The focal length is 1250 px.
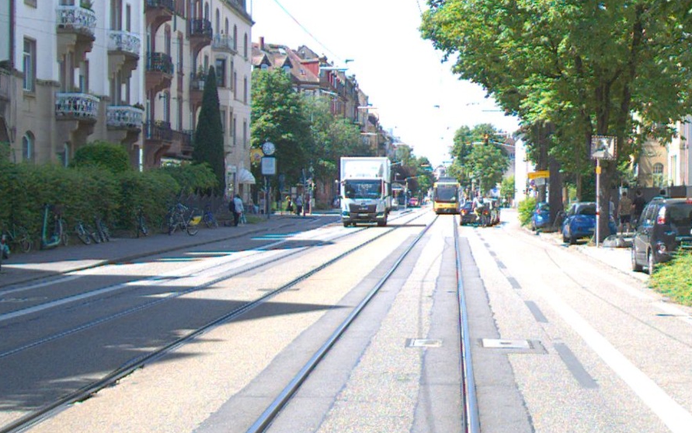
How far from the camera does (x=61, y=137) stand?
178 feet

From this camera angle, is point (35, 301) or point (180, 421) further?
point (35, 301)

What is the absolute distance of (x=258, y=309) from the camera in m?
17.8

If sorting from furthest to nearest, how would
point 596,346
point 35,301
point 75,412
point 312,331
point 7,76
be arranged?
point 7,76 → point 35,301 → point 312,331 → point 596,346 → point 75,412

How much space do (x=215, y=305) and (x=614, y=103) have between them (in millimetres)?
25421

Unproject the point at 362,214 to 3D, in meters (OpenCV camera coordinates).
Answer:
(0.87, -0.12, 66.74)

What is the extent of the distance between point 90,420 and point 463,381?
327 cm

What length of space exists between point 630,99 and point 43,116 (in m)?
25.3

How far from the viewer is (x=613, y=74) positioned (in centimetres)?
4326

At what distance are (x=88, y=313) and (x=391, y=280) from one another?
26.1ft

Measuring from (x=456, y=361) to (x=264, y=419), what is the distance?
11.7ft

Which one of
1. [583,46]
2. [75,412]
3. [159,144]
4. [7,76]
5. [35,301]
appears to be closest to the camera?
[75,412]

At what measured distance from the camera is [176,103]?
79832mm

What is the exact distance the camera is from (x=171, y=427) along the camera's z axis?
8.65m

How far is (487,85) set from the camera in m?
63.4

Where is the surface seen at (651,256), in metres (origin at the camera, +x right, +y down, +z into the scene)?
(6.57, 0.82, 26.52)

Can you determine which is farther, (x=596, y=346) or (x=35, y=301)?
(x=35, y=301)

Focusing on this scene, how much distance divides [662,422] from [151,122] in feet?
215

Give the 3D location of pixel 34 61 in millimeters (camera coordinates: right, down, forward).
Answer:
(-12605, -6011, 52867)

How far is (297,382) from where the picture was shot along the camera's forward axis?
10878 millimetres

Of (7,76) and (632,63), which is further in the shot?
(7,76)

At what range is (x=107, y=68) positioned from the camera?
61.9m

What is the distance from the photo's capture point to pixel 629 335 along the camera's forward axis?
48.5 ft
